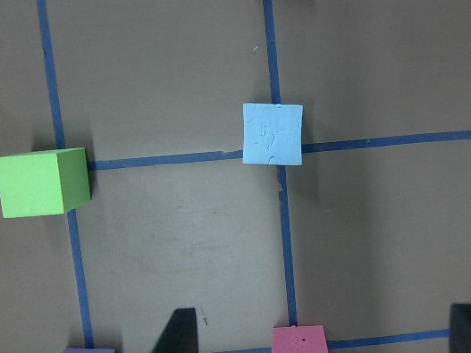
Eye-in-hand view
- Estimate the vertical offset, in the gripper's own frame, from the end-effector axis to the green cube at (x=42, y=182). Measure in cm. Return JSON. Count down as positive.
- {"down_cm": -1.3}
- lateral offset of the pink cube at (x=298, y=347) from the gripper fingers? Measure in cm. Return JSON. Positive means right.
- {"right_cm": -0.3}
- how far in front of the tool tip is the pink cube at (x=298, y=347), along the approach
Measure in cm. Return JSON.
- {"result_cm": 27.7}
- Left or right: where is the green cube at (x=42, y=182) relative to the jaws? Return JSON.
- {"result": "left"}
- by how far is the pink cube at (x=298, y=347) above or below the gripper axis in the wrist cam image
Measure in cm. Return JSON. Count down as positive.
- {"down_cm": 17.4}
